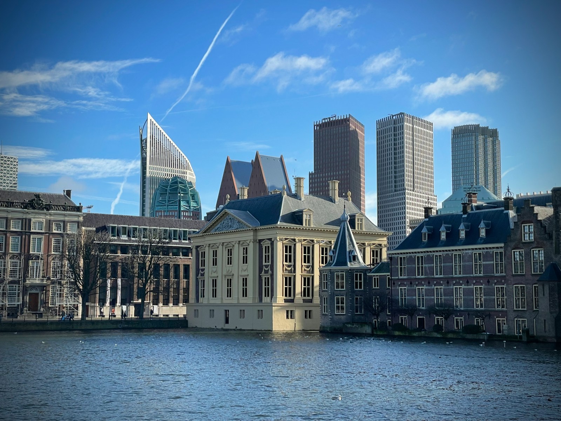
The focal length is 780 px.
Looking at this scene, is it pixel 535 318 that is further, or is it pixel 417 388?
pixel 535 318

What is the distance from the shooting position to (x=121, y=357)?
66.6 metres

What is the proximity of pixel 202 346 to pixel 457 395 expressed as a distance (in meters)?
39.3

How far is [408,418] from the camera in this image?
37625 mm

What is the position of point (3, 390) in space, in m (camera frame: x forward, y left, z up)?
(45.97, 16.24, -10.54)

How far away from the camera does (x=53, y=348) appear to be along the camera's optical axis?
75.1 meters

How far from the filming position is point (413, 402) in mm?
42031

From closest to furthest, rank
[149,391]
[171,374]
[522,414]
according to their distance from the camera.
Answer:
1. [522,414]
2. [149,391]
3. [171,374]

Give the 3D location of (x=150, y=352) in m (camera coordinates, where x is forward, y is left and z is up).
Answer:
(72.06, 11.91, -13.04)

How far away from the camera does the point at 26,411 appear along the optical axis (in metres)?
38.9

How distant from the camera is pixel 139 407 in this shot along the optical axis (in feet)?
132

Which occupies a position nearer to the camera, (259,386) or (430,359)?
(259,386)

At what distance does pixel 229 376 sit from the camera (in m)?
52.6

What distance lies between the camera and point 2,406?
1590 inches

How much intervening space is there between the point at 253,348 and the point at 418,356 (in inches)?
676

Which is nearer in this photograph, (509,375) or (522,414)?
(522,414)

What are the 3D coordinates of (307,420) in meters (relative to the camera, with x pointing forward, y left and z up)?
(37.09, -1.29, -9.91)

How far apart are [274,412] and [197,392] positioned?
7825mm

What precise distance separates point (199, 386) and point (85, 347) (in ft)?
105

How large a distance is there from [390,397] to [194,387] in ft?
39.9

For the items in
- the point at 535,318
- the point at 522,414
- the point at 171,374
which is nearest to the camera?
the point at 522,414

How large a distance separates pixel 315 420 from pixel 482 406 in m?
9.51

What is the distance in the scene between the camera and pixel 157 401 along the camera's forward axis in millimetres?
42406
